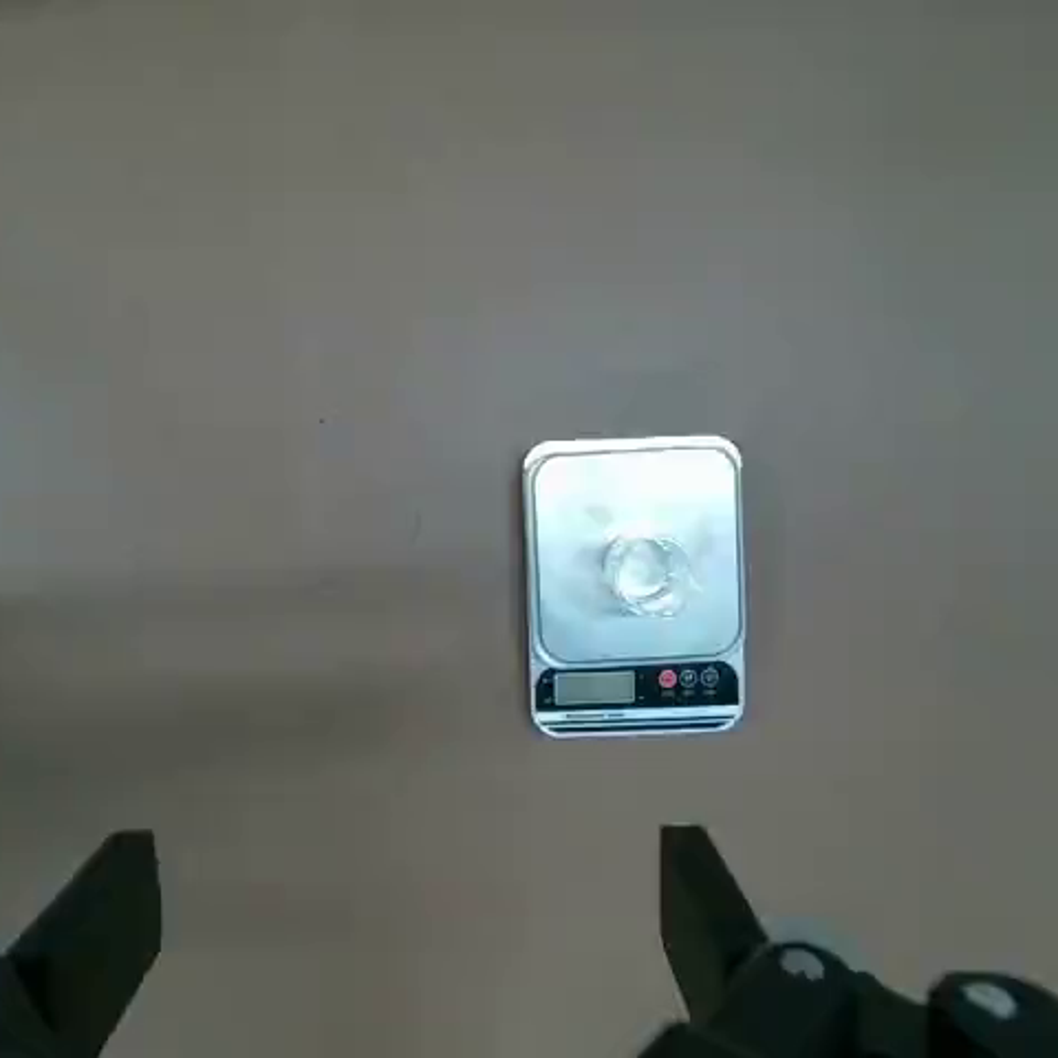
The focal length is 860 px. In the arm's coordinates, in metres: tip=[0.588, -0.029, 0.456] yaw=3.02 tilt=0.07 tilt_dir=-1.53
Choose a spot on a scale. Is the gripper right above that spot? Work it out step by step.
Scale: at (576, 627)
Going straight down, the gripper lands at: (461, 580)
Gap right in the picture ≈ 0.078 m
Gap up in the picture ≈ -0.030 m
Picture right, in the arm's axes = (cos(yaw), sin(yaw)) = (cos(3.02), sin(3.02)) = (-0.993, 0.121)
Picture up, in the arm's axes = (-sin(yaw), cos(yaw)) = (-0.121, -0.993)
Move = gap right × picture right + gap up × picture up = 0.078 × (-0.993, 0.121) + (-0.030) × (-0.121, -0.993) = (-0.074, 0.039) m
Target = tip + move = (0.588, -0.029) + (-0.074, 0.039) = (0.514, 0.010) m
Length of the move = √((-0.074)² + 0.039²) = 0.084 m
Lined up (within 0.02 m)? 0.084 ≥ 0.02, so no
